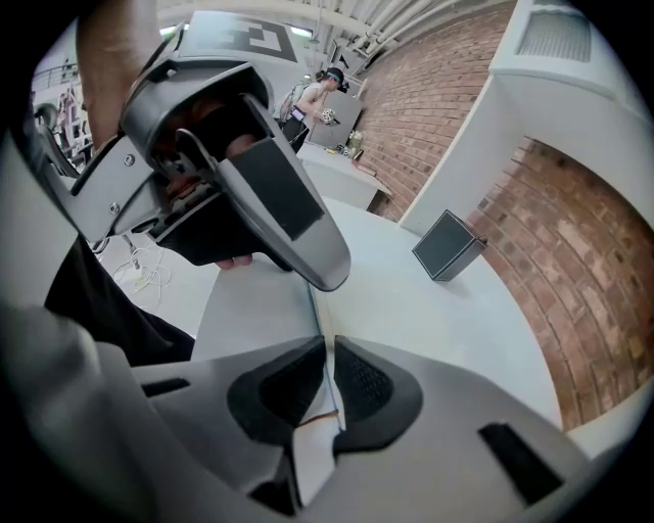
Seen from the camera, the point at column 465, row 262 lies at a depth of 25.6 centimeters.
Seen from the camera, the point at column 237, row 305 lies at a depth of 12.3 centimeters.
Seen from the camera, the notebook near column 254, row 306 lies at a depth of 12.9 centimeters.
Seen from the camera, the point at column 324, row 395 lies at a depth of 9.4 centimeters.
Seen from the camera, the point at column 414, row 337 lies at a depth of 16.5 centimeters.
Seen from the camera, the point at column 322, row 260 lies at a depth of 8.8 centimeters.
